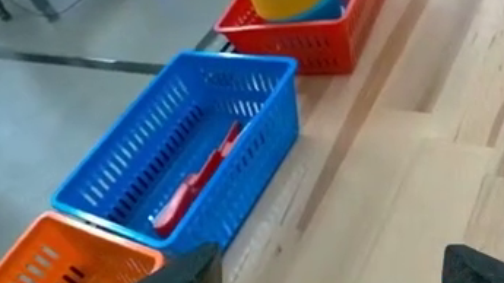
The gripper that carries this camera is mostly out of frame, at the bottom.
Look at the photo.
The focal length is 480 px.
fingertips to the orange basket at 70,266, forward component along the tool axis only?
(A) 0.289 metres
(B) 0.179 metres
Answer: (B) 0.179 metres
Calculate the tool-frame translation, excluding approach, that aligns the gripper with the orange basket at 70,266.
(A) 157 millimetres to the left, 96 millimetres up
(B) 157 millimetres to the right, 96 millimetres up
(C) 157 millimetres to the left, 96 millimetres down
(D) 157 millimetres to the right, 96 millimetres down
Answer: (C) 157 millimetres to the left, 96 millimetres down
